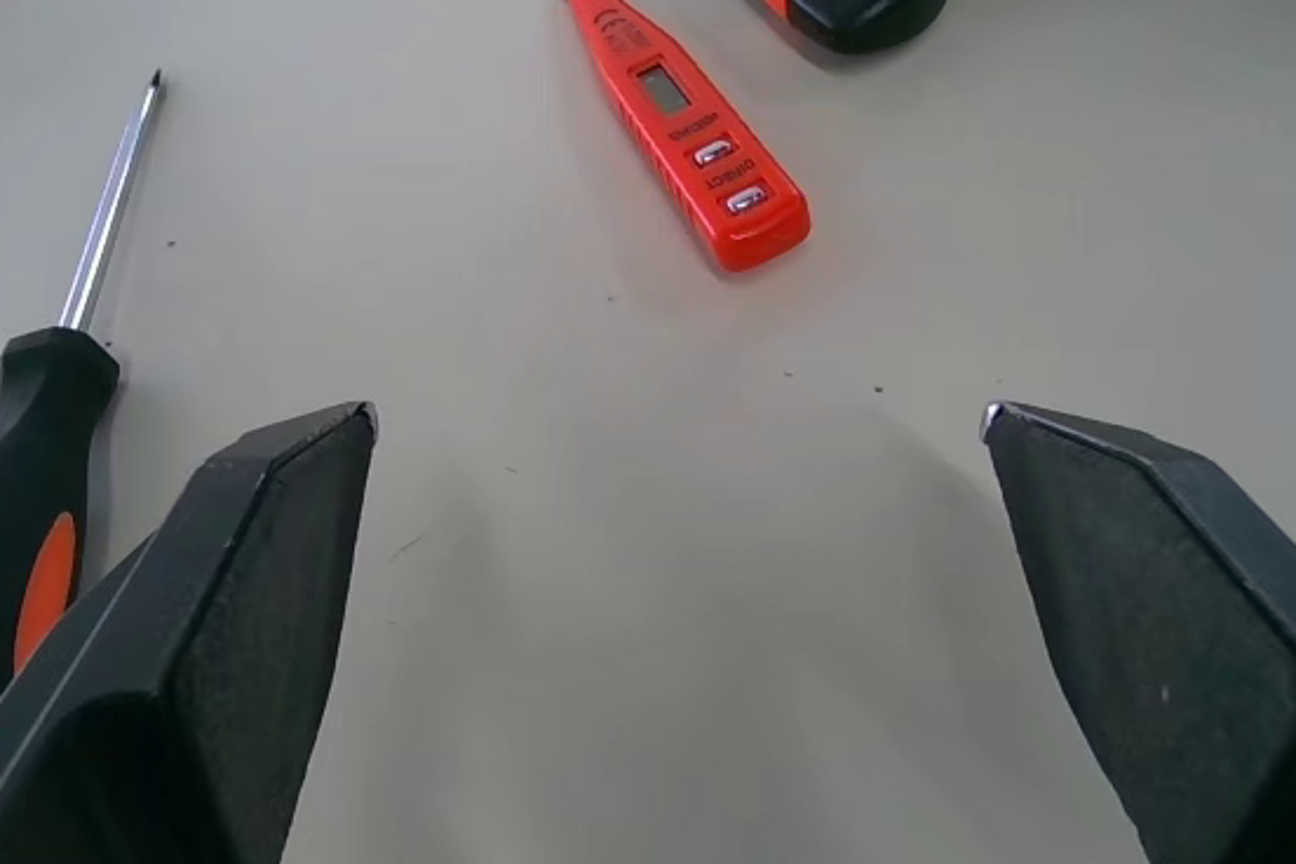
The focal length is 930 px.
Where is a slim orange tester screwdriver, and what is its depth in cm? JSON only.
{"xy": [731, 186], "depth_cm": 14.6}
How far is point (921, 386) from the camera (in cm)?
12.7
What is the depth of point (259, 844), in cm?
6.9
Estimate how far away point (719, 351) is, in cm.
13.9
